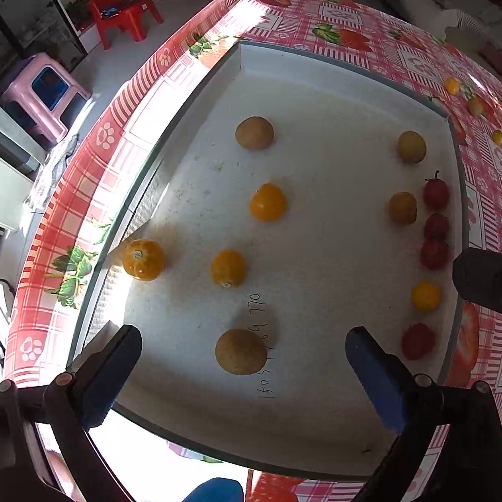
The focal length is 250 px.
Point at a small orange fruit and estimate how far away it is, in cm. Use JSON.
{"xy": [143, 260], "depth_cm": 12.5}
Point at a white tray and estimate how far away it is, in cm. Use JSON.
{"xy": [333, 267], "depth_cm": 14.0}
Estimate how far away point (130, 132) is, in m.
0.150
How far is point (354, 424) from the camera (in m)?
0.117
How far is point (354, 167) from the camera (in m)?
0.156
